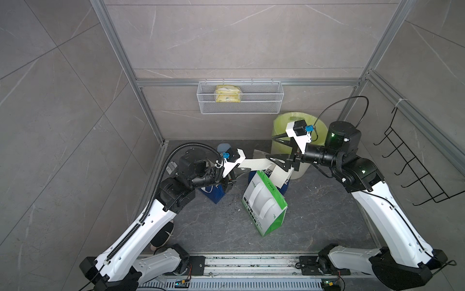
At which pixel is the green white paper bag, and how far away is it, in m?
(266, 206), 0.685 m
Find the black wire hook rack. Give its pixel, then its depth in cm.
(424, 179), 65.3 cm
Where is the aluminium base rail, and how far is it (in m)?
(200, 271), 0.734 m
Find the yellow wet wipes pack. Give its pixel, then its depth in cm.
(224, 93), 88.7 cm
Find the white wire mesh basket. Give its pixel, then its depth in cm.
(252, 99), 90.2 cm
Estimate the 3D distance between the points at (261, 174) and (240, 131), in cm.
51.7
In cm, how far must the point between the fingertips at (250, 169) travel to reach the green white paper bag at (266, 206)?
19.6
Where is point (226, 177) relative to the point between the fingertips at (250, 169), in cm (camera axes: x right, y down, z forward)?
-7.3, 1.5, -7.6
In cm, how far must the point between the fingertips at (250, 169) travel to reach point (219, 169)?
11.4
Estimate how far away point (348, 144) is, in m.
0.414
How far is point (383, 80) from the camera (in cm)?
81.0
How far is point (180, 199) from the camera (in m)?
0.440
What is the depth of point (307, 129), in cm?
44.3
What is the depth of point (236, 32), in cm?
75.5
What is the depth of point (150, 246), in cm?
76.2
